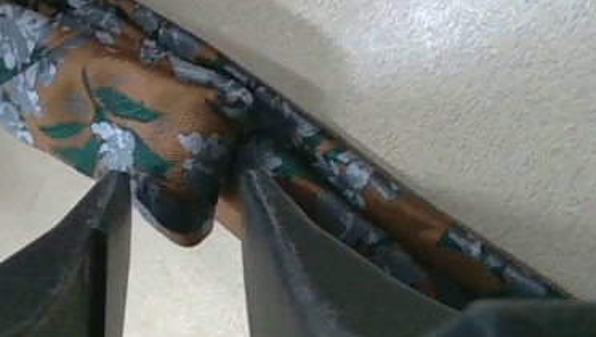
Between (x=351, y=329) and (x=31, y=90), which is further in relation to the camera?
(x=31, y=90)

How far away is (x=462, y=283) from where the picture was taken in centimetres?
13.3

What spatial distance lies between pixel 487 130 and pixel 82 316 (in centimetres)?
8.1

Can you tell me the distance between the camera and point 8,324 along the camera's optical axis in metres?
0.067

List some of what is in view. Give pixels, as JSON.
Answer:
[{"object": "tie", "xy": [84, 74]}]

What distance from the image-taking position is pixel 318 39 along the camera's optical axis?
147mm

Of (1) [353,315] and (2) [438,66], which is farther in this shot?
(2) [438,66]

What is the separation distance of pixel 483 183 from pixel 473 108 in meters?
0.014

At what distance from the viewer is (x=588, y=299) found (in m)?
0.130

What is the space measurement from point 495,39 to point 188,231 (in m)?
0.072

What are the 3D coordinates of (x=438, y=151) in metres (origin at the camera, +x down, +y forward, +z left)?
(-0.003, 0.139, -0.026)

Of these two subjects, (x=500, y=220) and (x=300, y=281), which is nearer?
(x=300, y=281)

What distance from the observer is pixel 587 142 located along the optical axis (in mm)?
120

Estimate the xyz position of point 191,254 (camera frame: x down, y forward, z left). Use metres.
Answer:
(0.025, 0.205, 0.032)

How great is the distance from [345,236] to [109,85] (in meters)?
0.059

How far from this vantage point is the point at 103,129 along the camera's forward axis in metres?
0.150

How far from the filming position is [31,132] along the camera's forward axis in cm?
16.2

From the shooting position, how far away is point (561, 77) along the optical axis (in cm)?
11.9
